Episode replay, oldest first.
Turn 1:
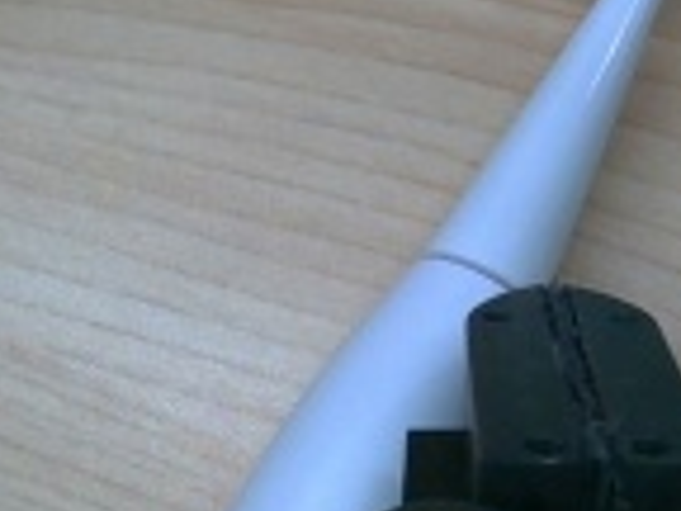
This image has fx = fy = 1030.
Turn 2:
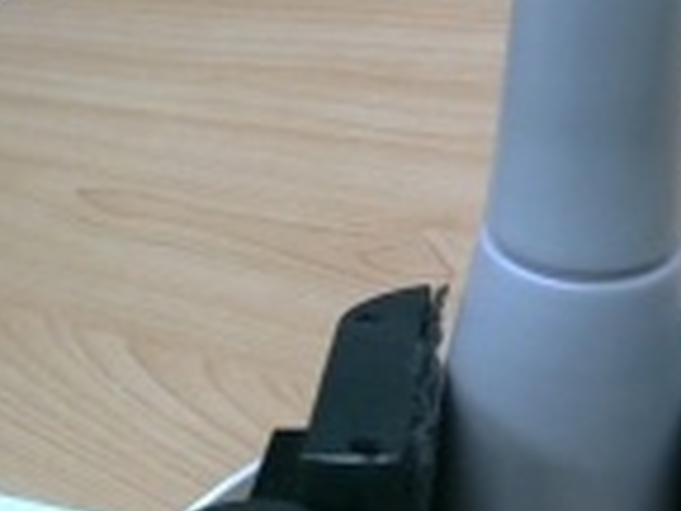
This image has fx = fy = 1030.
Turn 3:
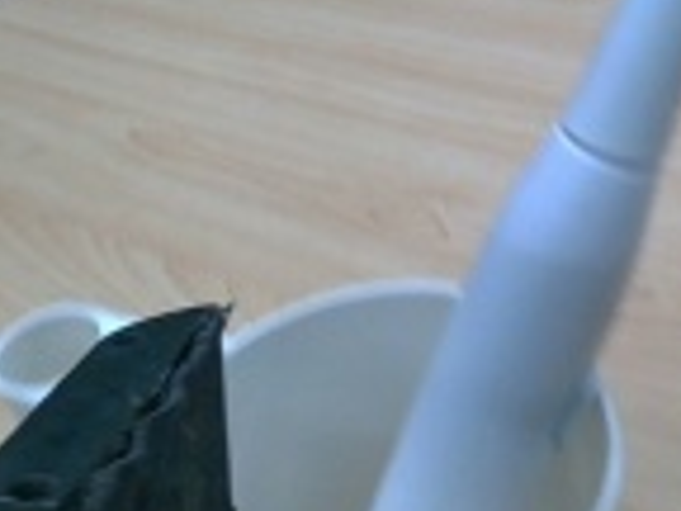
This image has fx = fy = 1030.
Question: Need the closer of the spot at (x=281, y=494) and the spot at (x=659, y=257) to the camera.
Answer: The nearer one is the spot at (x=281, y=494).

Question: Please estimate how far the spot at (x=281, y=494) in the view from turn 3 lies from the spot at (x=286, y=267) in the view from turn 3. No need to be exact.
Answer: Straight line: 0.16 m.

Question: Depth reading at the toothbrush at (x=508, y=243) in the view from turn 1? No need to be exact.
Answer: About 0.11 m from the camera.

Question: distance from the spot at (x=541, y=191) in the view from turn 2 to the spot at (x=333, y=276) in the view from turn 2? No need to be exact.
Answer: I'd say 0.23 m.

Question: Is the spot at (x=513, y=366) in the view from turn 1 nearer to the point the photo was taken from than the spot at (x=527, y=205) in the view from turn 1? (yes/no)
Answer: yes

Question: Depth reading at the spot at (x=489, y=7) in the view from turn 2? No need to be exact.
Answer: It's 0.40 m away.

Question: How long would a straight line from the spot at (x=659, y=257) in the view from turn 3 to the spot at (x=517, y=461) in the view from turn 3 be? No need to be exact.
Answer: About 0.18 m, straight-line.

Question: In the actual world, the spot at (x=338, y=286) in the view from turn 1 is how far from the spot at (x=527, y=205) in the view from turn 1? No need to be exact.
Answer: Looks like 0.03 m.

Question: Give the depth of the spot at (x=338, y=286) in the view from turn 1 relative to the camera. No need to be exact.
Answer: Close to 0.14 m.

